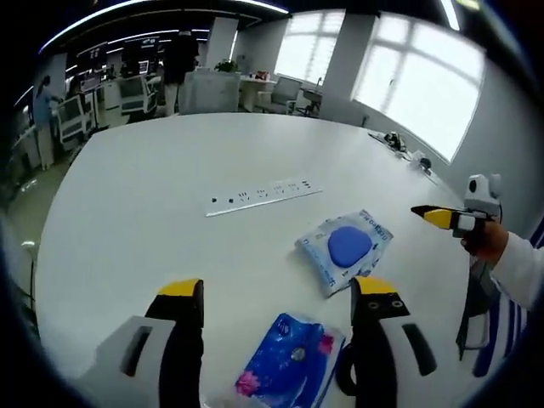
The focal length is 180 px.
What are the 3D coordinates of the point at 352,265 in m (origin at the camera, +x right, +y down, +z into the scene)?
(0.132, 0.111, 0.283)

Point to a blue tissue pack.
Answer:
(292,366)

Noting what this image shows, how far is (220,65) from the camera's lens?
7.977 ft

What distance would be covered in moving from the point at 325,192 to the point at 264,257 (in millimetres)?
251

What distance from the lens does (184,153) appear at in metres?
0.431

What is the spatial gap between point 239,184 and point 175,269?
23.0 cm

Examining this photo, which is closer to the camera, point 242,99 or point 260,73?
point 260,73

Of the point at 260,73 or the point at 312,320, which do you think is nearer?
the point at 312,320

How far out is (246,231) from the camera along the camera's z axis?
301 mm

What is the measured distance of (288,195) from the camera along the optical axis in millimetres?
399

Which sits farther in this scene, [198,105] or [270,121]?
[198,105]

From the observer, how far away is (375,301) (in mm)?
79

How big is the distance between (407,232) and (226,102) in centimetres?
140.3

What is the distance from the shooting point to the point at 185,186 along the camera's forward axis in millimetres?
342

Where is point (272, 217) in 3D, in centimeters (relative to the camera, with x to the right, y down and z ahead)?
(-0.9, 2.8, 33.9)

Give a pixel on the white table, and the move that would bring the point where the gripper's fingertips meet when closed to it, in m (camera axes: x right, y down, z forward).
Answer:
[127,230], offset (-0.260, -0.001, 0.104)

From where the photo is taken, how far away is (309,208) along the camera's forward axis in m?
0.383

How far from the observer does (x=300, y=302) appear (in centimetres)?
22.8

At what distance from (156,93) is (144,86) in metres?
0.366
